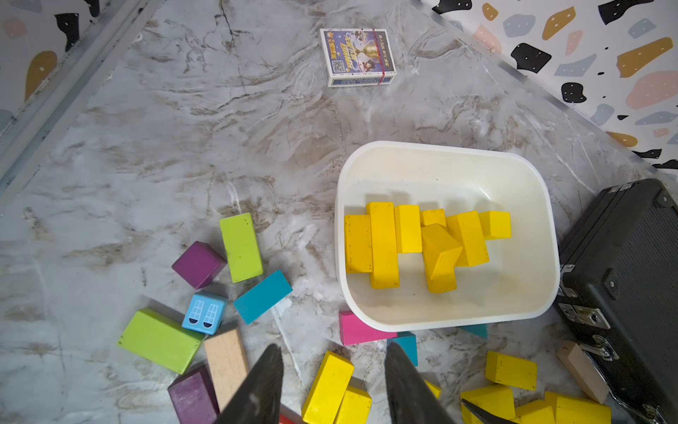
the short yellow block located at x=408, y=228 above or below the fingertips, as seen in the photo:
Above
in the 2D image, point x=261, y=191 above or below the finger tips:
Above
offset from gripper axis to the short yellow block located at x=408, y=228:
7.9 centimetres right, 3.4 centimetres down
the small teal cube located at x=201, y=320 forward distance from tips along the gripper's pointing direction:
8.9 centimetres
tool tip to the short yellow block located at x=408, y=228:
18.3 centimetres
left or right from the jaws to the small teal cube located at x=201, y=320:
Left
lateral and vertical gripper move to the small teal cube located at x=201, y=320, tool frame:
11.9 centimetres left, 8.1 centimetres down
